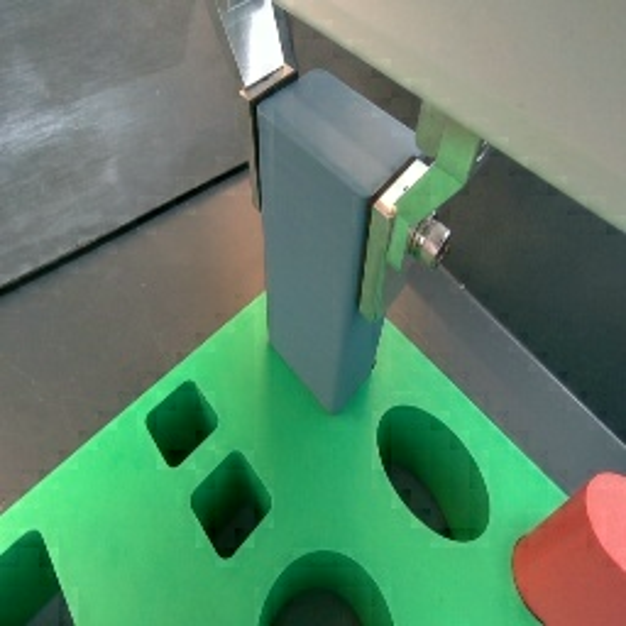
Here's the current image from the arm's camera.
Q: how far the surface at <245, 152> from the surface at <346, 602>
[cm]
A: 29.1
Q: Camera distance of the surface at <15, 196>? [cm]
A: 27.8
Q: Say whether the surface at <121, 145> sits closer to the lens than the surface at <245, 152> does. (Y/N)
A: Y
Q: Work out how far the surface at <434, 482> is from the camera's viewpoint. [cm]
A: 20.9
Q: The surface at <81, 438> — depth? [cm]
A: 22.7
Q: Determine whether the surface at <346, 602> or the surface at <570, 460> is closer to the camera.
A: surface at <346, 602>
